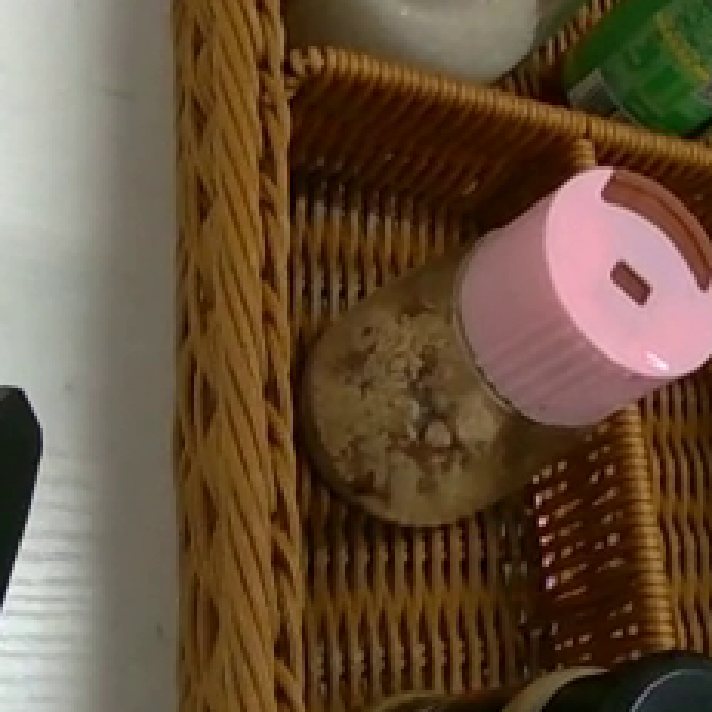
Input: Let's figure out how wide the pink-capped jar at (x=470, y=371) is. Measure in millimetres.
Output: 50
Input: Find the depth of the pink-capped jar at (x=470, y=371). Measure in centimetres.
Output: 25.8
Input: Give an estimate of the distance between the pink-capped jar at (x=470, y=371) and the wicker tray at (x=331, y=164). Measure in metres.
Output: 0.103
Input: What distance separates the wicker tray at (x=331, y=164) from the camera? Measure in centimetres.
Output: 34.0
